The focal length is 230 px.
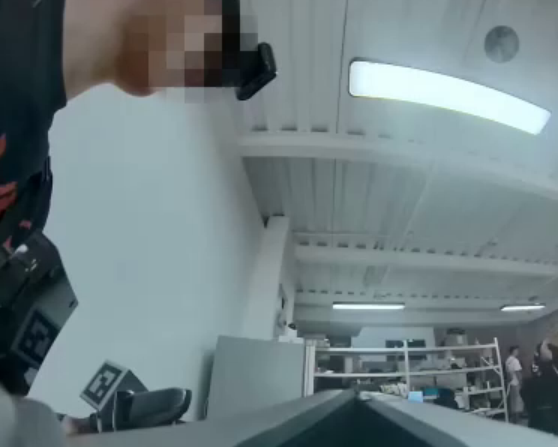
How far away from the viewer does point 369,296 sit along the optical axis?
3.779 meters

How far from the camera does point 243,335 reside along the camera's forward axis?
5.795 feet

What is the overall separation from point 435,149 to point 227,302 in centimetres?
192.5

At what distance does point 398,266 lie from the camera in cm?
252.0

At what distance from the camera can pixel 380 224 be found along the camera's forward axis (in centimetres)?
233.1

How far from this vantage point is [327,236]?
105.60 inches

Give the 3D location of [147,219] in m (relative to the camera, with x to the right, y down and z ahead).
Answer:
(-0.543, -0.032, 0.953)

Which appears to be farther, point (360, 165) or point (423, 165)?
point (360, 165)

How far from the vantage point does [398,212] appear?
6.988 ft

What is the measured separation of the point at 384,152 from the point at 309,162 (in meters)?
0.663

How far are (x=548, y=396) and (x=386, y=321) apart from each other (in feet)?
9.997

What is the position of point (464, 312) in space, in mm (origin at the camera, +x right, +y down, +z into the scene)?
(3810, 1751, 3401)

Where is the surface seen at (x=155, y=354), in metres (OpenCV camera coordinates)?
(-0.566, 0.517, 0.870)

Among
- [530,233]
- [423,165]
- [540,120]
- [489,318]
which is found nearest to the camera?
[540,120]

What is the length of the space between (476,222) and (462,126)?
4.126 feet

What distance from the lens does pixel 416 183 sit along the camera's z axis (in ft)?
5.961

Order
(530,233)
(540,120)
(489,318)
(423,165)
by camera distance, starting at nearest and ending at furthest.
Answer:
(540,120) → (423,165) → (530,233) → (489,318)

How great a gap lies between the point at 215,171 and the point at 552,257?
448.2cm

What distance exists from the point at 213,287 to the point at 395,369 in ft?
11.412

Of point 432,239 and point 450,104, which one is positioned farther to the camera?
point 432,239

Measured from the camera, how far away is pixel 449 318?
342.2 centimetres

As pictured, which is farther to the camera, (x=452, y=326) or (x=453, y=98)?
(x=452, y=326)

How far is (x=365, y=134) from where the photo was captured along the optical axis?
1.639 meters
